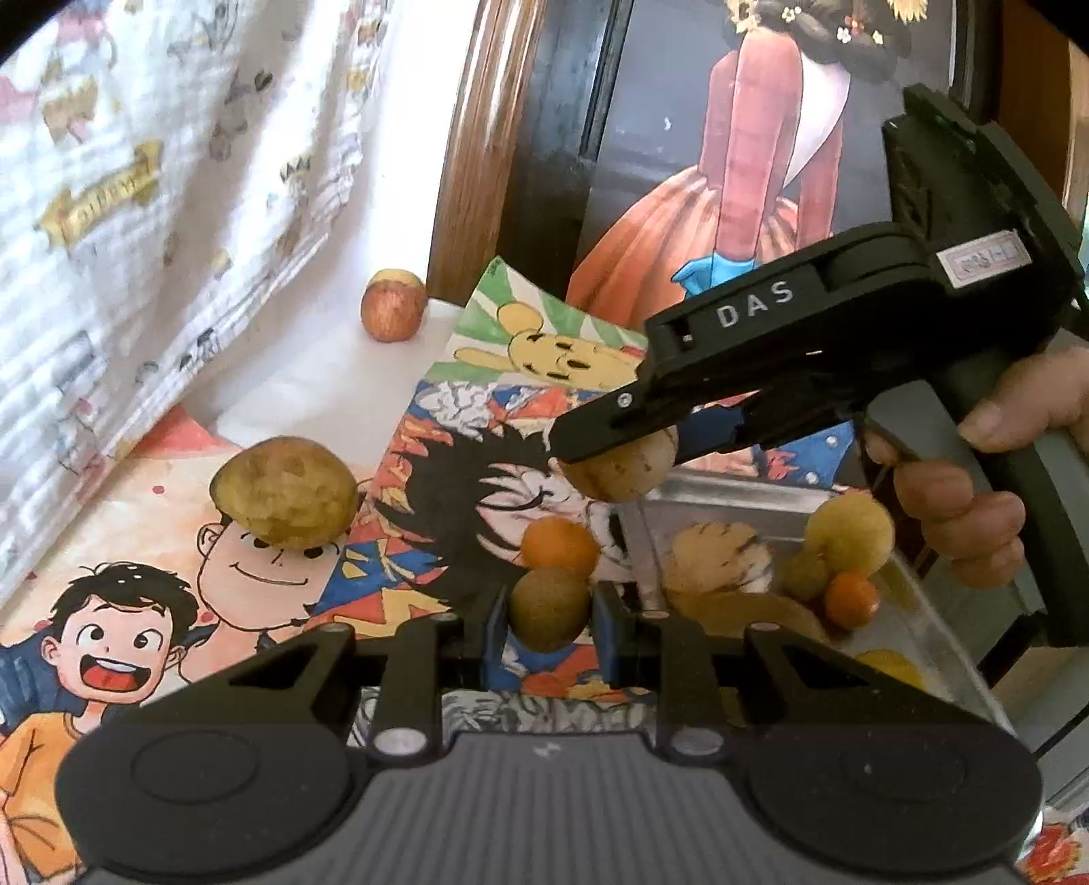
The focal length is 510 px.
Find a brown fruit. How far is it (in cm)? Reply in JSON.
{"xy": [395, 299], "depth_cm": 43.7}
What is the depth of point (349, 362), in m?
0.406
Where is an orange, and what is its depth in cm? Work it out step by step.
Location: (553, 542)
Endpoints: (523, 538), (599, 553)
Span in the image = √((599 − 523)² + (553 − 538)²) = 77 px
True span ≈ 3.5 cm
Distance = focal length × true span ÷ span in the image = 510 × 3.5 ÷ 77 = 23.2 cm
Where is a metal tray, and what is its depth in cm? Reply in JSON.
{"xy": [905, 625], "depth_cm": 24.5}
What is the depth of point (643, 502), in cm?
30.6
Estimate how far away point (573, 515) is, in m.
0.290
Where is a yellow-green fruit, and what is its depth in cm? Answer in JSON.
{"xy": [289, 489], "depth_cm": 19.1}
